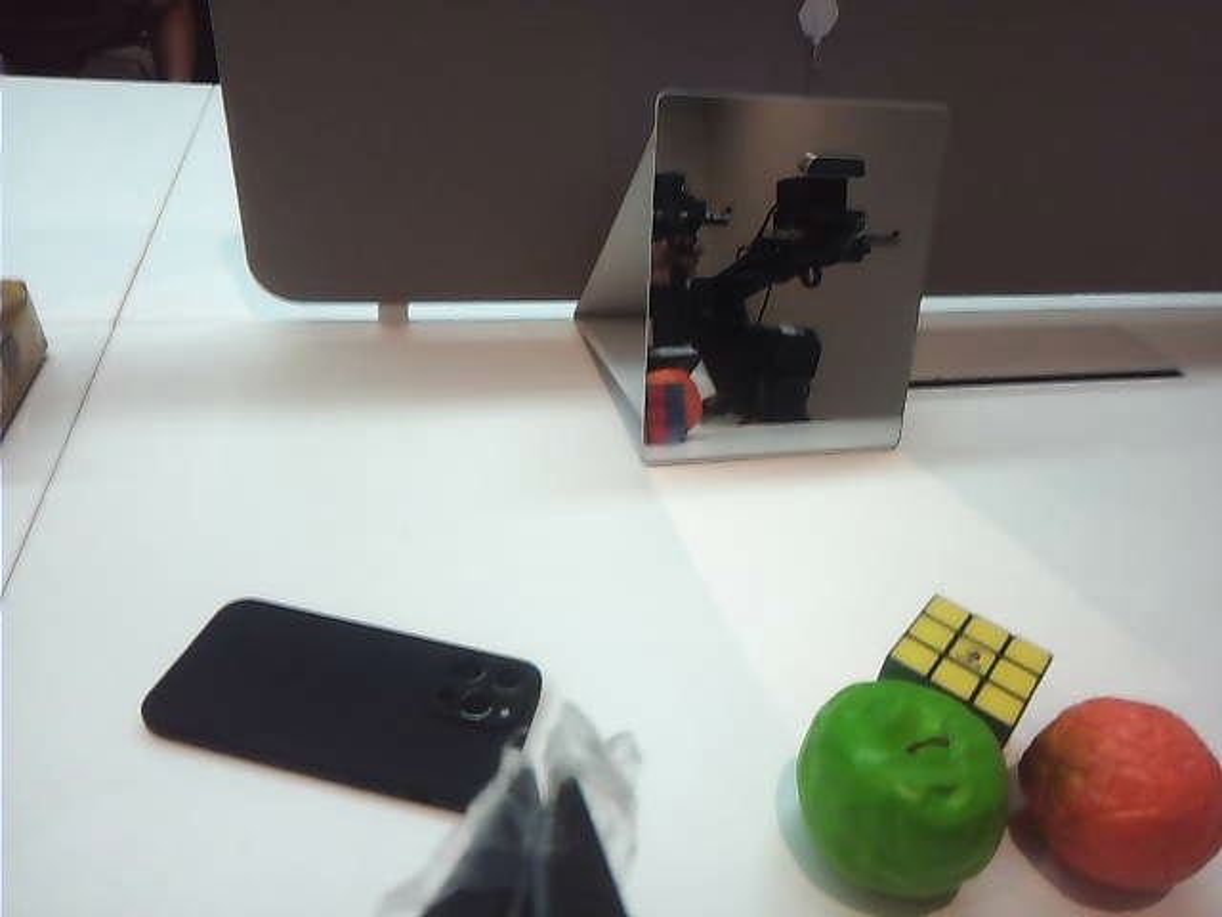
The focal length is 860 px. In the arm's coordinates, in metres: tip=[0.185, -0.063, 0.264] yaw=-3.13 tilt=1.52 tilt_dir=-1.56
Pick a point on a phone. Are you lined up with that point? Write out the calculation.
Phone: pixel (358, 705)
Spot straight below the gripper: below the picture
Offset right in the picture ~ -0.096 m
Offset up in the picture ~ 0.210 m
Picture right, in the arm's axes = (cos(yaw), sin(yaw)) = (cos(-3.13), sin(-3.13)) = (-1.000, -0.012)
Picture up, in the arm's axes = (-sin(yaw), cos(yaw)) = (0.012, -1.000)
Move = offset right * picture right + offset up * picture up = -0.096 * (-1.000, -0.012) + 0.210 * (0.012, -1.000) = (0.099, -0.209) m
Target = tip + move = (0.185, -0.063) + (0.099, -0.209) = (0.284, -0.272) m
Length of the move = sqrt(0.099**2 + (-0.209)**2) = 0.231 m
Lined up (within 0.02 m)? 0.231 >= 0.02, so no
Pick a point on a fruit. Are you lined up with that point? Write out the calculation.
Fruit: pixel (1121, 784)
Spot straight below the gripper: below the picture
Offset right in the picture ~ 0.213 m
Offset up in the picture ~ 0.161 m
Picture right, in the arm's axes = (cos(yaw), sin(yaw)) = (cos(-3.13), sin(-3.13)) = (-1.000, -0.012)
Picture up, in the arm's axes = (-sin(yaw), cos(yaw)) = (0.012, -1.000)
Move = offset right * picture right + offset up * picture up = 0.213 * (-1.000, -0.012) + 0.161 * (0.012, -1.000) = (-0.211, -0.164) m
Target = tip + move = (0.185, -0.063) + (-0.211, -0.164) = (-0.026, -0.227) m
Length of the move = sqrt((-0.211)**2 + (-0.164)**2) = 0.267 m
Lined up (within 0.02 m)? 0.267 >= 0.02, so no
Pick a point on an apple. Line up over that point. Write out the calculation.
Apple: pixel (902, 768)
Spot straight below the gripper: below the picture
Offset right in the picture ~ 0.123 m
Offset up in the picture ~ 0.152 m
Picture right, in the arm's axes = (cos(yaw), sin(yaw)) = (cos(-3.13), sin(-3.13)) = (-1.000, -0.012)
Picture up, in the arm's axes = (-sin(yaw), cos(yaw)) = (0.012, -1.000)
Move = offset right * picture right + offset up * picture up = 0.123 * (-1.000, -0.012) + 0.152 * (0.012, -1.000) = (-0.121, -0.153) m
Target = tip + move = (0.185, -0.063) + (-0.121, -0.153) = (0.064, -0.216) m
Length of the move = sqrt((-0.121)**2 + (-0.153)**2) = 0.195 m
Lined up to begin with (within 0.02 m)? 0.195 >= 0.02, so no
